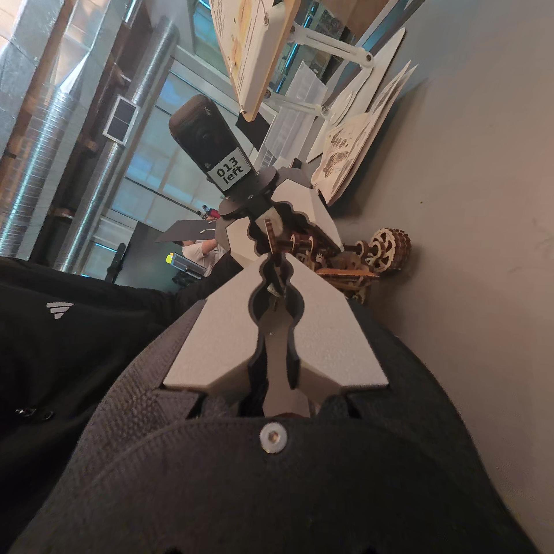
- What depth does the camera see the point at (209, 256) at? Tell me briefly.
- About 2.44 metres.
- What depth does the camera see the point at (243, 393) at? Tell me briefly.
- About 0.07 metres.
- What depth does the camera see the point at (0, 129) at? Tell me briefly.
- About 2.12 metres.
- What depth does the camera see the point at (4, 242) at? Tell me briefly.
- About 2.65 metres.
